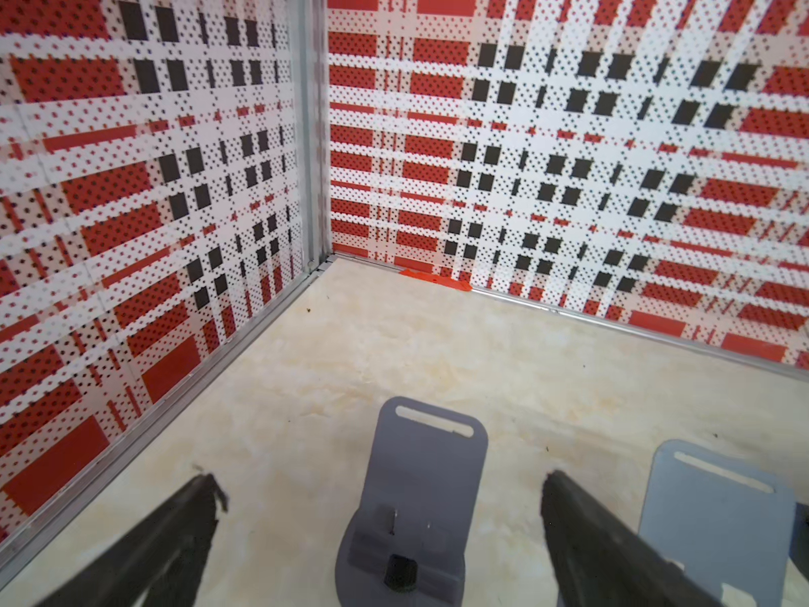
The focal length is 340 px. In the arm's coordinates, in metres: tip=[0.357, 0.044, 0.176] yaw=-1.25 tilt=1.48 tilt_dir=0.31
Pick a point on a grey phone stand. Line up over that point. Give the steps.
Grey phone stand: pixel (423, 473)
Where the gripper would land: below the picture
Gap right in the picture ≈ 0.030 m
Gap up in the picture ≈ 0.055 m
Picture right, in the arm's axes = (cos(yaw), sin(yaw)) = (cos(-1.25), sin(-1.25)) = (0.315, -0.949)
Picture up, in the arm's axes = (-sin(yaw), cos(yaw)) = (0.949, 0.315)
Move = gap right * picture right + gap up * picture up = 0.030 * (0.315, -0.949) + 0.055 * (0.949, 0.315) = (0.062, -0.011) m
Goal = tip + move = (0.357, 0.044) + (0.062, -0.011) = (0.419, 0.033) m
Distance to move = sqrt(0.062^2 + (-0.011)^2) = 0.063 m
Lined up already (within 0.02 m)? 0.063 >= 0.02, so no
